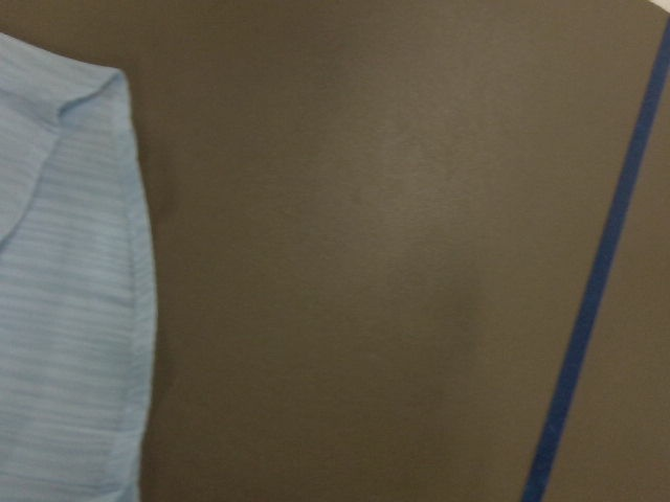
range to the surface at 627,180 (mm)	265
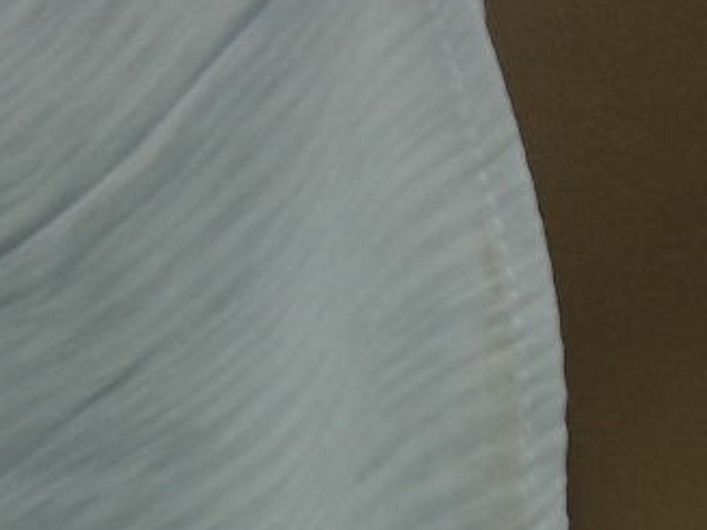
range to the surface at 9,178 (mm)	189
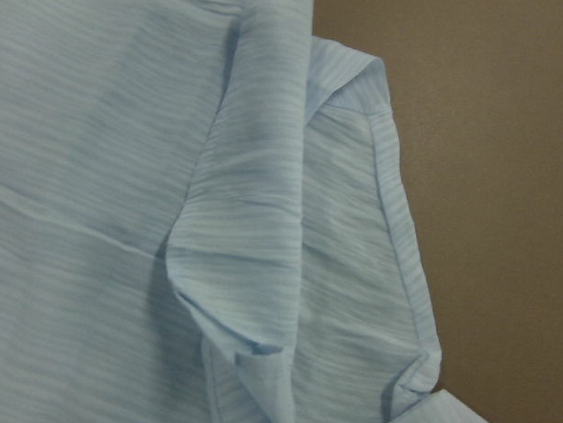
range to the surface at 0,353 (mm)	183
